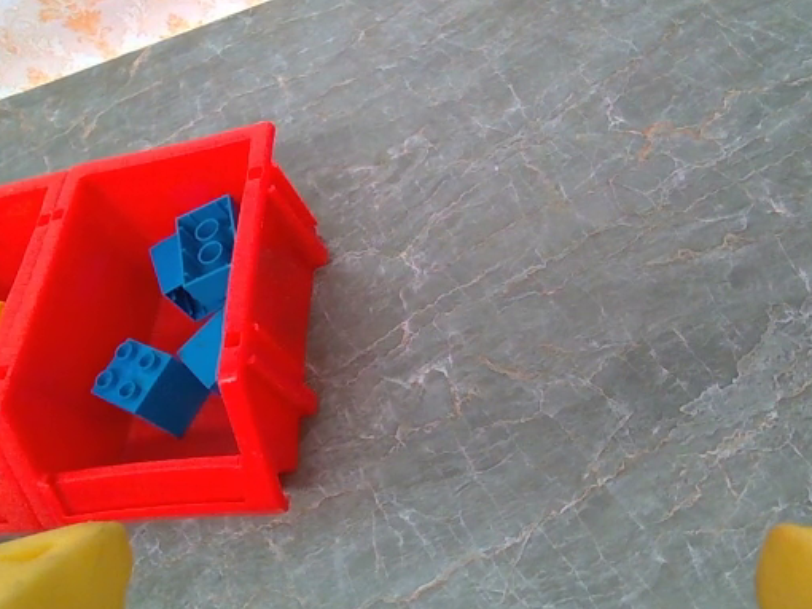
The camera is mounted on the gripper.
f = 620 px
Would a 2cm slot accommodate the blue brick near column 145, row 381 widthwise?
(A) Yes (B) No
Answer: B
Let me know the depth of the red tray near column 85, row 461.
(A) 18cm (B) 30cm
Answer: B
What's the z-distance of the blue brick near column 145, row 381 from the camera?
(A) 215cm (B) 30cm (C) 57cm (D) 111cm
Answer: B
